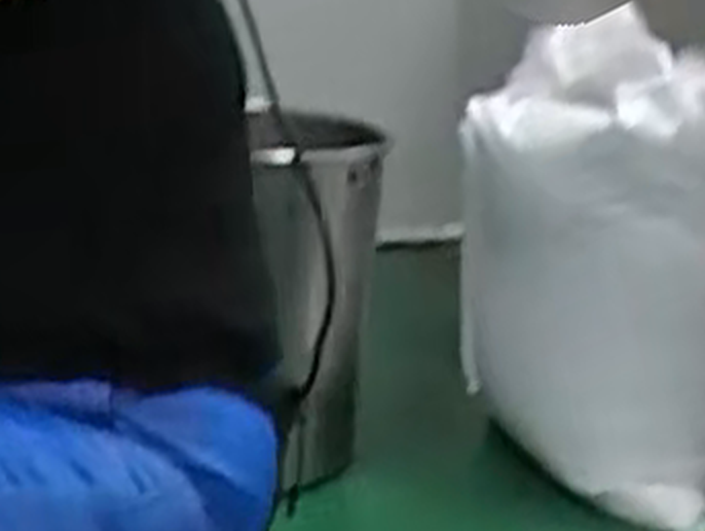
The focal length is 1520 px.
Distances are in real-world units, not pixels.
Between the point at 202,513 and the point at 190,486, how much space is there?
0.058 feet

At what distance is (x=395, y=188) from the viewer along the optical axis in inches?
96.22

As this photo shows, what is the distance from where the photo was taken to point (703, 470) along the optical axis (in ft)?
5.34

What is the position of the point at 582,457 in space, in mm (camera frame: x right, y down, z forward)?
(252, 210, 1659)

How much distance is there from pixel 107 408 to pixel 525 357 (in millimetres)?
807

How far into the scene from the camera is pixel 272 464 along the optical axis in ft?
3.36

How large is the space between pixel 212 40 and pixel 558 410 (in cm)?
86.5

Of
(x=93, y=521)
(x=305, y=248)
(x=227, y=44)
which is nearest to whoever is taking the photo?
(x=93, y=521)

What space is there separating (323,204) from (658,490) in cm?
48.9

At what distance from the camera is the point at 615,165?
1578mm

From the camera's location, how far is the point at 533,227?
160.4 centimetres

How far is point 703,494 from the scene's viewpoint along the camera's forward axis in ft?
5.34

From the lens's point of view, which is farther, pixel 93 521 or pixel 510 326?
pixel 510 326

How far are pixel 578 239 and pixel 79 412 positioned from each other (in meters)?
0.81

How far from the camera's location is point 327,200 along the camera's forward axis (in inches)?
59.26

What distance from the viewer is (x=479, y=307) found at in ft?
5.38

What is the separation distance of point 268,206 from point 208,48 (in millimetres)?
499

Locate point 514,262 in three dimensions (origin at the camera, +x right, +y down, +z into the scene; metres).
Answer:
(0.172, -0.003, 1.612)

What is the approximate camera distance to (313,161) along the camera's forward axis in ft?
4.87

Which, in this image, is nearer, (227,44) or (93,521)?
(93,521)

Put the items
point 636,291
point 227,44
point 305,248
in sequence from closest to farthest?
point 227,44 < point 305,248 < point 636,291

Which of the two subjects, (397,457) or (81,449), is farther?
(397,457)

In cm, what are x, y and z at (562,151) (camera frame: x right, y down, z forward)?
(21.9, -11.9, 158.2)
